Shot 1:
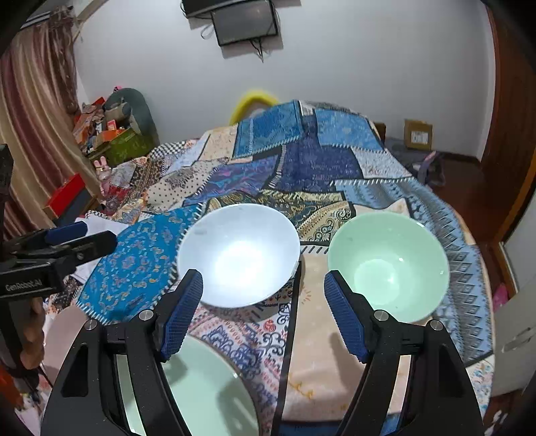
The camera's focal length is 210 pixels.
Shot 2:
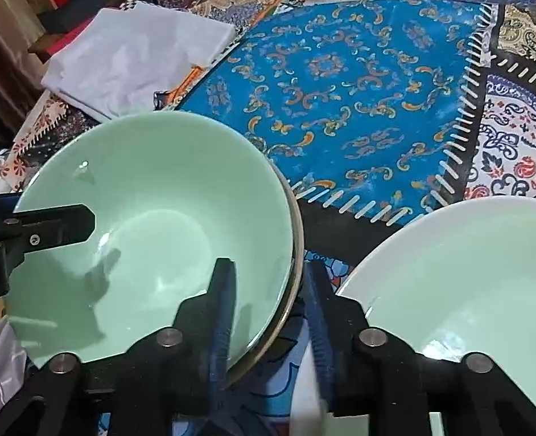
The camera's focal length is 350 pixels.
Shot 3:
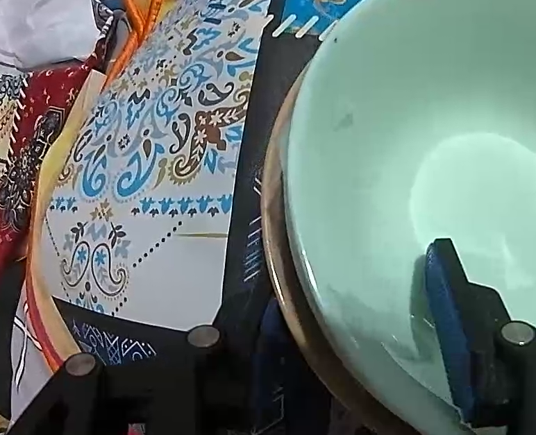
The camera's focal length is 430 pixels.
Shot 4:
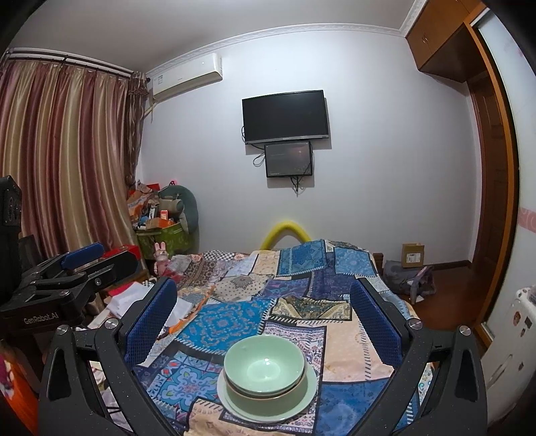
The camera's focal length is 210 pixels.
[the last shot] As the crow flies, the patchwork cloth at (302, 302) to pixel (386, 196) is 57.5 inches.
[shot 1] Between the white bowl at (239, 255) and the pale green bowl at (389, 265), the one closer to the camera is the pale green bowl.
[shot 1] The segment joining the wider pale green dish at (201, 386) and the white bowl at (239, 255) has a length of 6.9 inches.
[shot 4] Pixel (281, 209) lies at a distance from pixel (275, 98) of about 39.7 inches.
